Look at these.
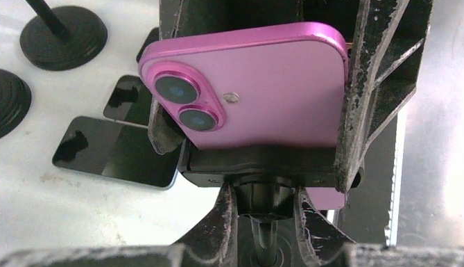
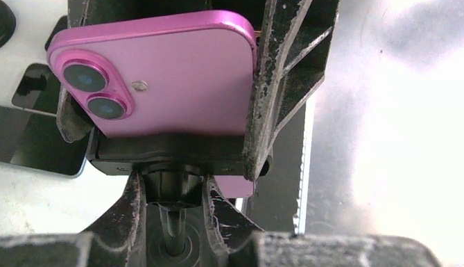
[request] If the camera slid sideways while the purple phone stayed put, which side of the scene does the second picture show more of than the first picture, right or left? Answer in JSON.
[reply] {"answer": "right"}
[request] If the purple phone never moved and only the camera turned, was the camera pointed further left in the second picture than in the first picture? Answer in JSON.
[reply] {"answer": "no"}
